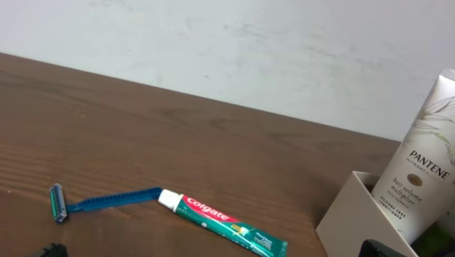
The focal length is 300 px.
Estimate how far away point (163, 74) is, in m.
0.594
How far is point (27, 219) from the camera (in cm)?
28.5
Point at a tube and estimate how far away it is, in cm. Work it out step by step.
Location: (224, 224)
Opposite edges: (161, 193), (285, 255)
Span in the image = √((285 - 161)² + (255 - 193)²) = 139 px
Real span ≈ 14.5 cm
Distance = focal length · real span / span in the image = 300 · 14.5 / 139 = 31.3 cm
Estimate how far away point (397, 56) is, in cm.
56.8
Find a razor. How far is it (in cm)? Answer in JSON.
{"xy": [107, 201], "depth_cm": 31.9}
